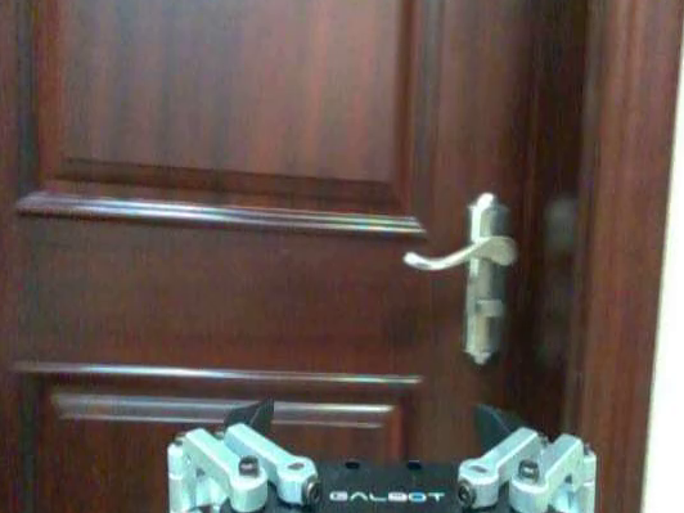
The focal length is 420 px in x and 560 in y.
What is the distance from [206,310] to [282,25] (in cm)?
23.9

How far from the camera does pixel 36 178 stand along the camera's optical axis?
1.413 feet

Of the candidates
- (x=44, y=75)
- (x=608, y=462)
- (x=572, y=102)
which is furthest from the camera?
(x=44, y=75)

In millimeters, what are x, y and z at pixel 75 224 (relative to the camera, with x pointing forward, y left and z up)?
(434, 273, 24)

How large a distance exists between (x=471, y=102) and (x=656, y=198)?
18.9 centimetres

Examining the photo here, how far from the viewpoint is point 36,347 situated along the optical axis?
436mm

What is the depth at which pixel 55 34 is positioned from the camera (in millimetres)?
428

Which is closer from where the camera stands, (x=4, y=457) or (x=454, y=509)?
(x=454, y=509)

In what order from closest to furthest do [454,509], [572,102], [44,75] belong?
[454,509] < [572,102] < [44,75]

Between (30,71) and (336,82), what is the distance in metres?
0.305

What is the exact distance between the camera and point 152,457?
1.466 feet

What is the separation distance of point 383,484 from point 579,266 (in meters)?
0.325

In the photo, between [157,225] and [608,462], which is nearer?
[608,462]

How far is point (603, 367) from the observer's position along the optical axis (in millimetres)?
363

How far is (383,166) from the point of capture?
0.453m

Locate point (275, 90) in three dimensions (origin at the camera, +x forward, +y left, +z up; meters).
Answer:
(0.445, 0.069, 0.131)

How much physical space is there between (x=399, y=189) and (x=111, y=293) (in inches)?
12.39

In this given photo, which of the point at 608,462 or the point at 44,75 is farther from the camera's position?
the point at 44,75

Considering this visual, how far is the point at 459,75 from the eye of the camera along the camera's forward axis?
455 millimetres

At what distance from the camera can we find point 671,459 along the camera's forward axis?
386mm

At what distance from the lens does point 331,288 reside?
453mm

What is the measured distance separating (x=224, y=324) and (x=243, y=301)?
0.091 ft

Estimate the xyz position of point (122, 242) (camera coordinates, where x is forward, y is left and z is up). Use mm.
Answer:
(438, 227, 11)
